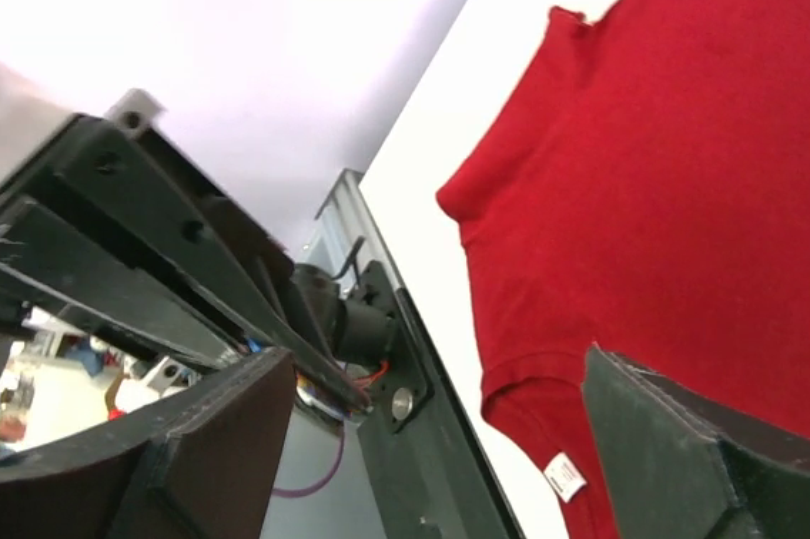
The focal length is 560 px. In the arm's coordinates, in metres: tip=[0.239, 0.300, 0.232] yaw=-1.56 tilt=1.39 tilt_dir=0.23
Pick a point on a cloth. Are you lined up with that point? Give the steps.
Cloth: pixel (676, 200)
Spot straight below the gripper: (772, 424)
Gap right in the image ≈ -0.027 m
Gap up in the image ≈ 0.146 m
Image right, in the arm's axes = (cos(yaw), sin(yaw)) = (cos(-1.56), sin(-1.56)) = (0.011, -1.000)
Image up, in the arm's axes = (-sin(yaw), cos(yaw)) = (1.000, 0.011)
Move = gap right · image right + gap up · image up = -0.027 · (0.011, -1.000) + 0.146 · (1.000, 0.011) = (0.146, 0.029) m
Target = tip + move = (0.239, 0.300) + (0.146, 0.029) = (0.385, 0.329) m
Length of the move = √(0.146² + 0.029²) = 0.149 m
Lined up (within 0.02 m)? 0.149 ≥ 0.02, so no
